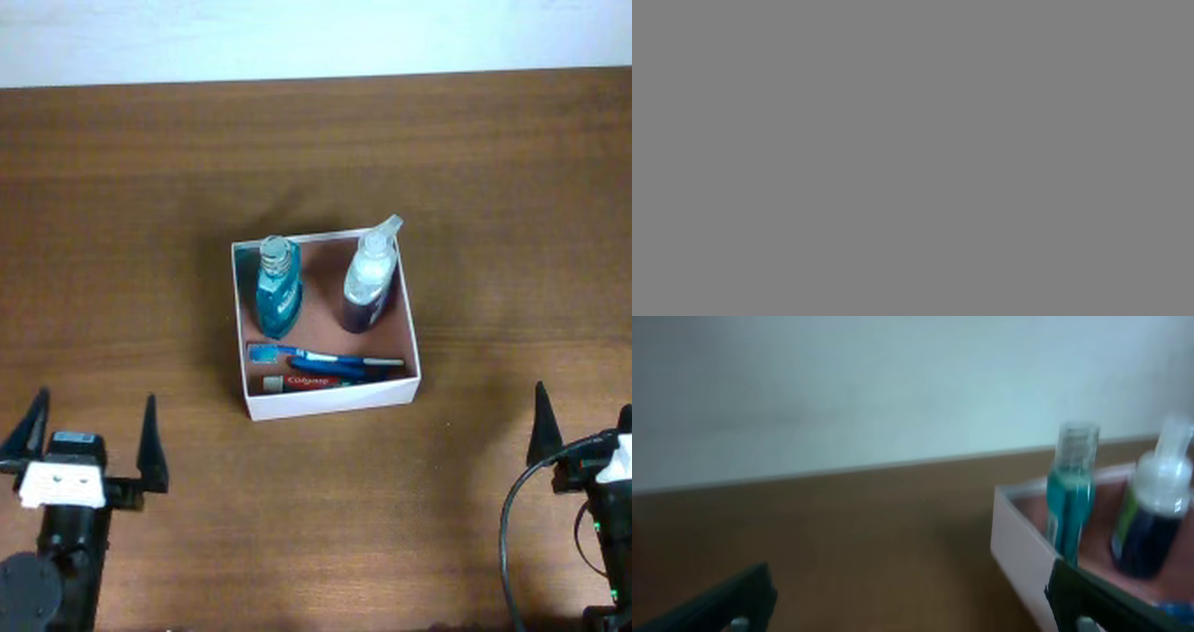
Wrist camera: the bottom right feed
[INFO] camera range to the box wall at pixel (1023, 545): 28.3 cm
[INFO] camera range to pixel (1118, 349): 58.7 cm
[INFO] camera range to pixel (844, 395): 57.5 cm
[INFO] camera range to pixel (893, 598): 31.8 cm
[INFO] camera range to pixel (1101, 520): 38.0 cm
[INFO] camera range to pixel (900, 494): 52.9 cm
